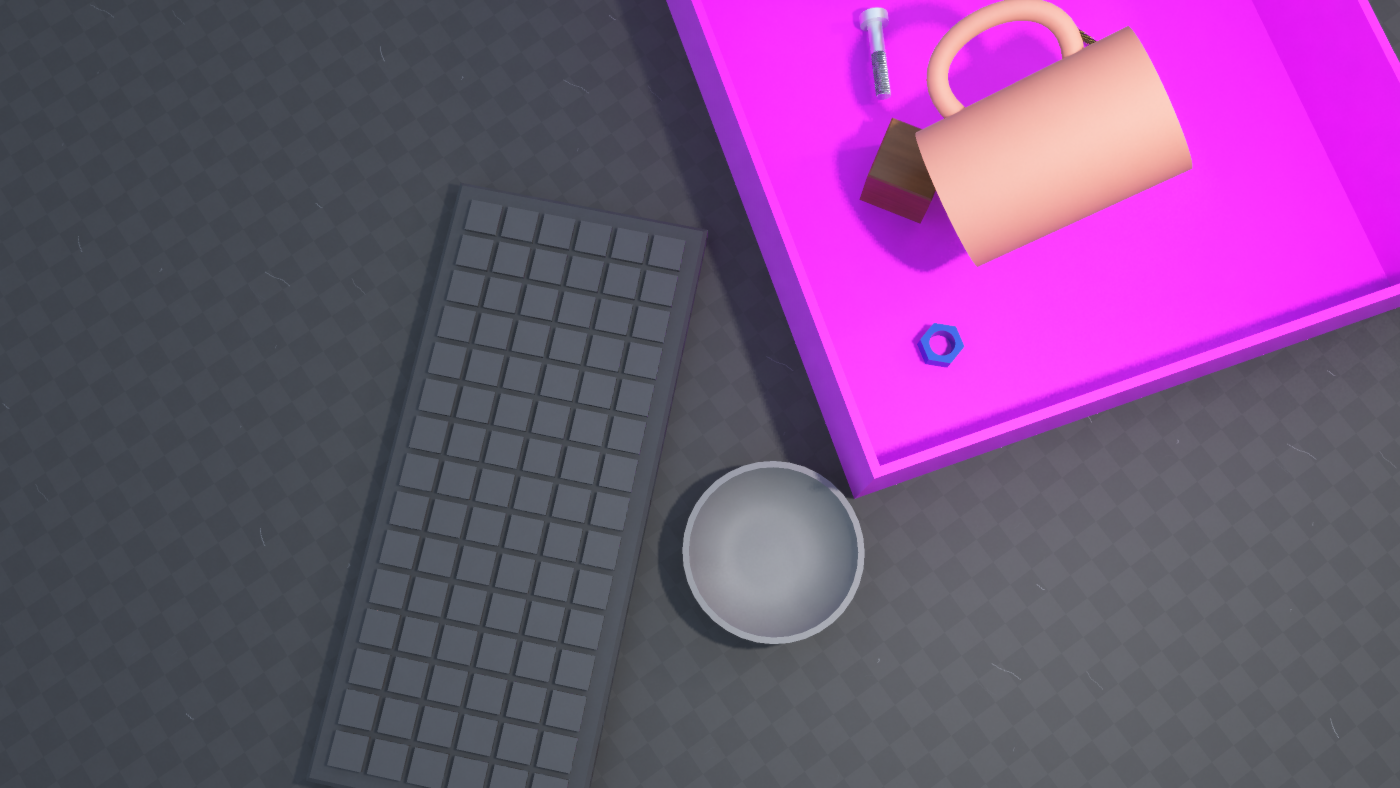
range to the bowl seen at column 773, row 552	23 inches.
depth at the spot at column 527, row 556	23 inches.
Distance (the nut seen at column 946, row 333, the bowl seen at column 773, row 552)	5 inches.
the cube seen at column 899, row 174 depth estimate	23 inches.
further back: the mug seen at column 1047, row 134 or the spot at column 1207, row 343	The spot at column 1207, row 343.
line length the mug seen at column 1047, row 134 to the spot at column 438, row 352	12 inches.
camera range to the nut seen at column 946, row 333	24 inches.
